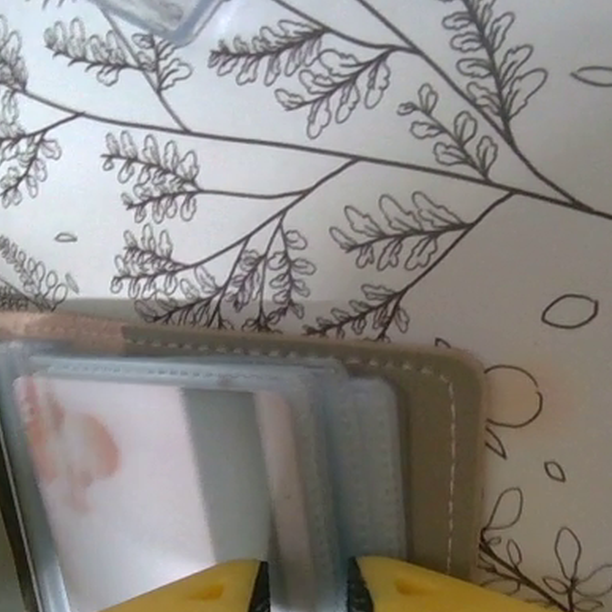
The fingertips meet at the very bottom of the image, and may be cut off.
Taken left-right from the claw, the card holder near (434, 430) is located 17 mm to the right.
